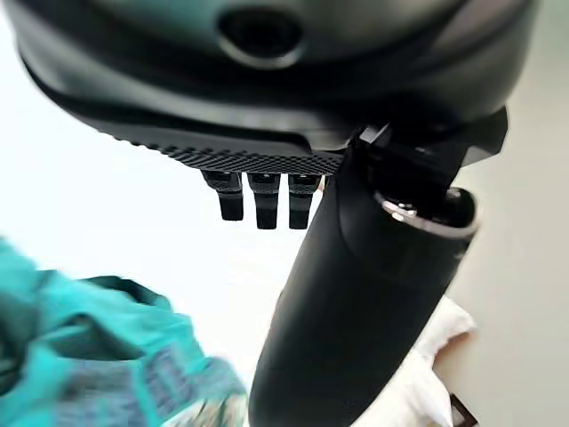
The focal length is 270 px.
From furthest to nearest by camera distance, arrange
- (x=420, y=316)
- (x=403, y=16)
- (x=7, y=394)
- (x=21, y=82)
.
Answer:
(x=21, y=82), (x=7, y=394), (x=420, y=316), (x=403, y=16)

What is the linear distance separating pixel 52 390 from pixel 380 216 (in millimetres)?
182

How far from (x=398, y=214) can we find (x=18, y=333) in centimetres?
19.9

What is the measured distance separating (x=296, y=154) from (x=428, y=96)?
0.108 feet

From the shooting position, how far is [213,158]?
7.7 cm

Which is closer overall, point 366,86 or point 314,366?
point 366,86

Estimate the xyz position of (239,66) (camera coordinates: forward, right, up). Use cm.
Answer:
(4.7, -1.0, 2.7)

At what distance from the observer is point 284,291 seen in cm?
7.7

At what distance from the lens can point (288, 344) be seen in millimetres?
73

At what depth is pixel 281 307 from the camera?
76mm

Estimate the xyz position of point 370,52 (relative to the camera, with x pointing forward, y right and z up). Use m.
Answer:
(0.044, 0.012, 0.028)

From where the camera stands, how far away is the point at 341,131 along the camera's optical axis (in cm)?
6.0

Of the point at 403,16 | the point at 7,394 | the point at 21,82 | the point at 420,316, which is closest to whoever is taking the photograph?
the point at 403,16

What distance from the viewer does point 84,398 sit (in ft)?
0.474

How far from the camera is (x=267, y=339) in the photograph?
82 millimetres

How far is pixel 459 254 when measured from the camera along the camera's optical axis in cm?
5.6

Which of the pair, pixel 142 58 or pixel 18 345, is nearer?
pixel 142 58

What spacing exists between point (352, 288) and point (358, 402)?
3.5cm

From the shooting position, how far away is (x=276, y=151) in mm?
70

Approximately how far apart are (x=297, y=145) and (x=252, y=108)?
1.5cm

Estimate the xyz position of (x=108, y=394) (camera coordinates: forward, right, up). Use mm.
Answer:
(153, -107, -97)

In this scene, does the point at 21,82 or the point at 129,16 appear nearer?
the point at 129,16

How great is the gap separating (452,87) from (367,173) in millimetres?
21
